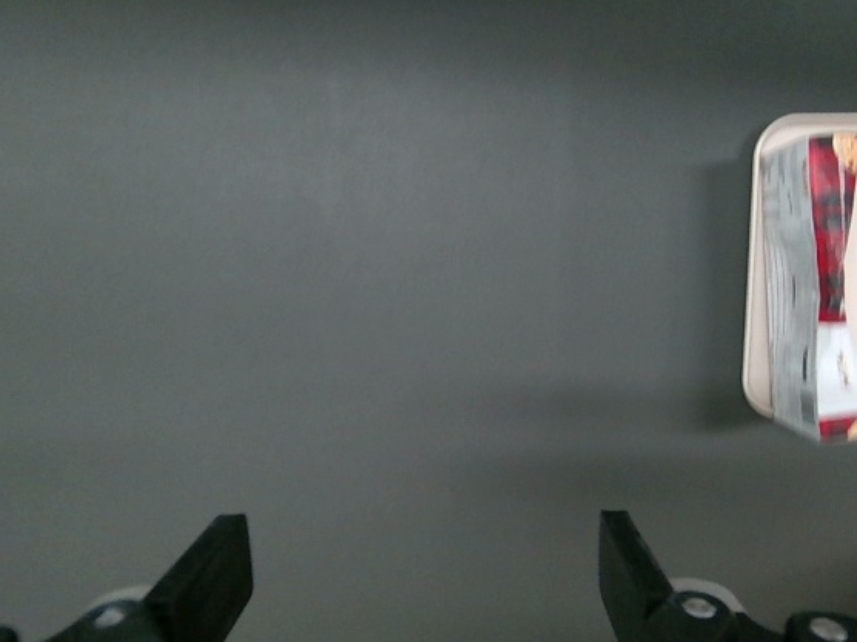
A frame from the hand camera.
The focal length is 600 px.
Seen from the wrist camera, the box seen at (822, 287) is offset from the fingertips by 296 millimetres right.
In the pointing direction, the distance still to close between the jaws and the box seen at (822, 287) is 311 millimetres.
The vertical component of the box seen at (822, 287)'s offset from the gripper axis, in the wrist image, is 30 millimetres up.
